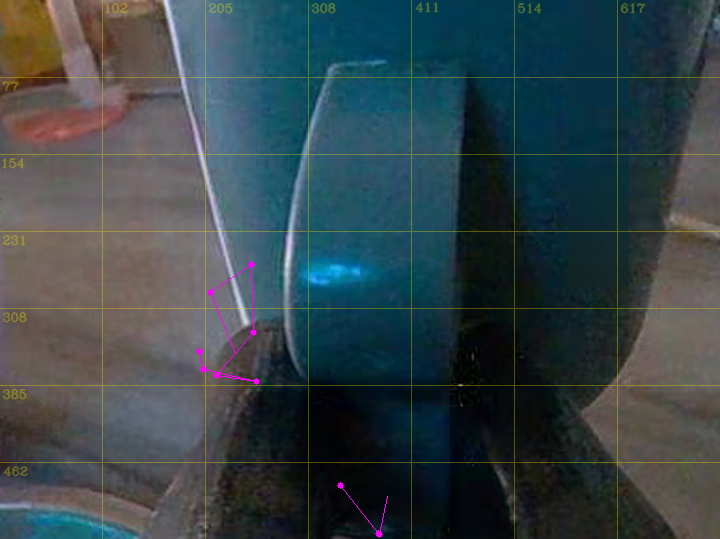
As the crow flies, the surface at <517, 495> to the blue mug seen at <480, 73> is 4.4 centimeters.
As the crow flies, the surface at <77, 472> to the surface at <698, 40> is 18.2 centimeters.
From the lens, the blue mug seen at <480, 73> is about 8.1 centimeters away.
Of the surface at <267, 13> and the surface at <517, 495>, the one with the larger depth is the surface at <267, 13>.
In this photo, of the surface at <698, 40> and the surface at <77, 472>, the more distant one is the surface at <77, 472>.
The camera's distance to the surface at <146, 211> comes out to 35.0 centimeters.
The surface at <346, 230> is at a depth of 6.7 centimeters.
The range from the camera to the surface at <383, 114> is 7.6 centimeters.
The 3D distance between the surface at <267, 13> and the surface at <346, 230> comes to 3.1 centimeters.
